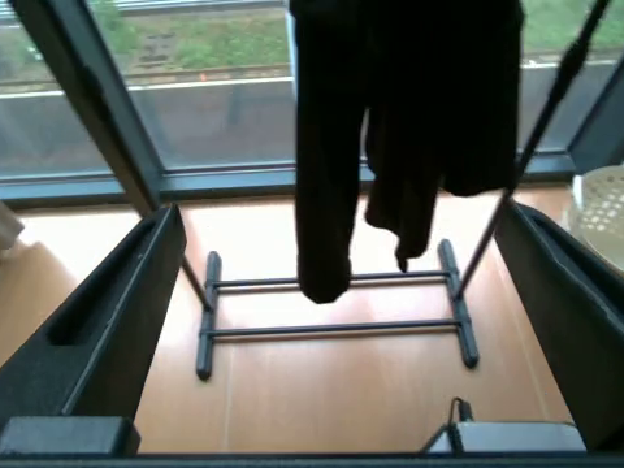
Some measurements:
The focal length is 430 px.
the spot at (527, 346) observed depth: 119cm
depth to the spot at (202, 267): 142cm
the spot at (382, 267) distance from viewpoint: 137cm
